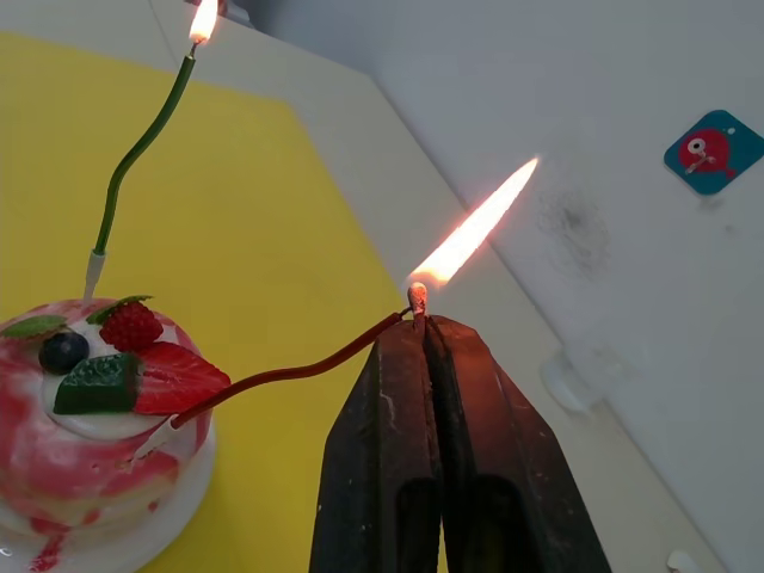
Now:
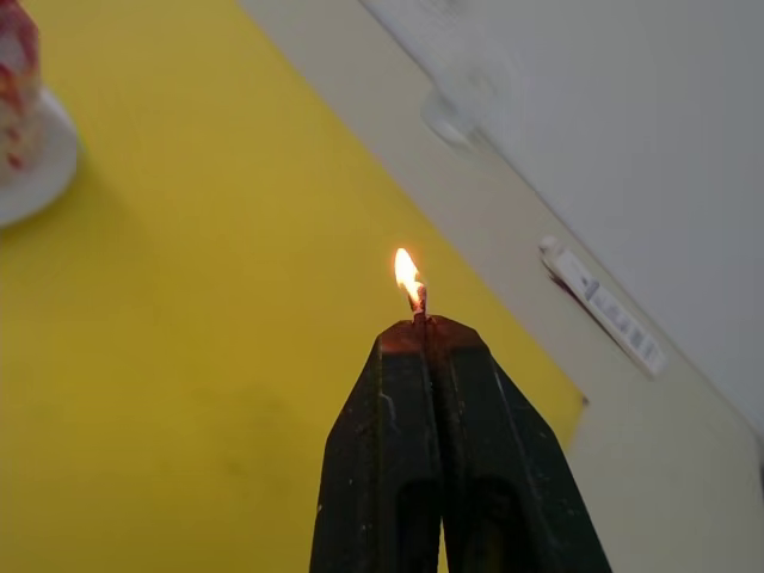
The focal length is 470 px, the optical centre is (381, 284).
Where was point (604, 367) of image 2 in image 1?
out of view
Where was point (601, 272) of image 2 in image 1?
out of view
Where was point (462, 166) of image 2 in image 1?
[582, 437]
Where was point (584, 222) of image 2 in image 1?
[723, 533]
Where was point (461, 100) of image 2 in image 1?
[591, 369]
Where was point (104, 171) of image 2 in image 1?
[235, 454]
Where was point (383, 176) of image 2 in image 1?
hidden
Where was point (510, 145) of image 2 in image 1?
[637, 416]
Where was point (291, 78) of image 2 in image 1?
hidden
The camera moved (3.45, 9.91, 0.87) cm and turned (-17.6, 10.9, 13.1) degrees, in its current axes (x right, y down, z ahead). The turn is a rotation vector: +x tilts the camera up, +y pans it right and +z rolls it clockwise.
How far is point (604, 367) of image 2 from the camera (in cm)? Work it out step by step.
Match in image 1: out of view, so can't triangulate
Depth by eye ~ 48.2 cm
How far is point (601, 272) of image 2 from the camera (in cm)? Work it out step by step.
Match in image 1: out of view, so can't triangulate
Depth by eye ~ 60.8 cm
